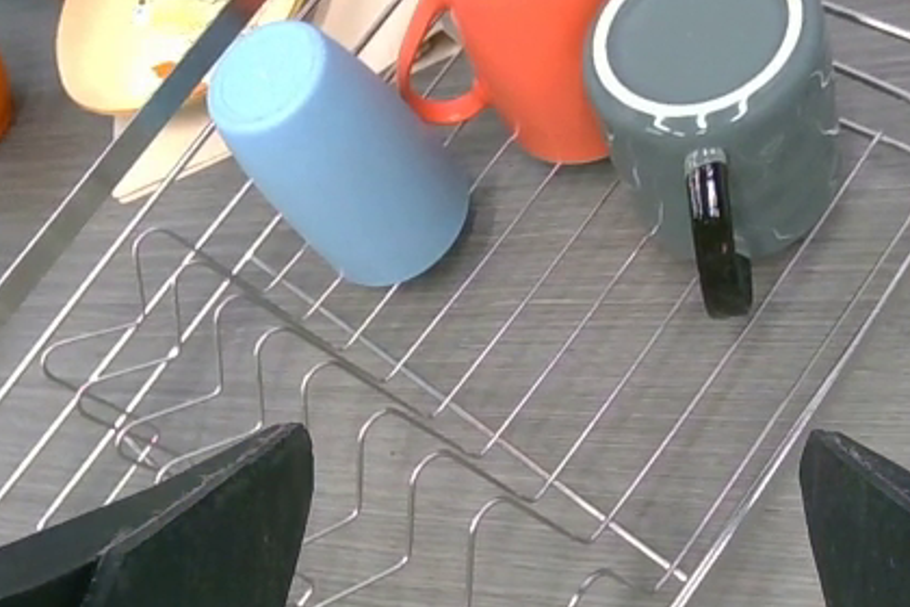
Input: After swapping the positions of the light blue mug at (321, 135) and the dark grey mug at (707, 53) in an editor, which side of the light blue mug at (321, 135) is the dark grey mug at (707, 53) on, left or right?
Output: left
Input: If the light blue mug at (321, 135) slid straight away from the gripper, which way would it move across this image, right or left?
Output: left
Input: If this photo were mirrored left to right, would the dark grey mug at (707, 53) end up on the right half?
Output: no
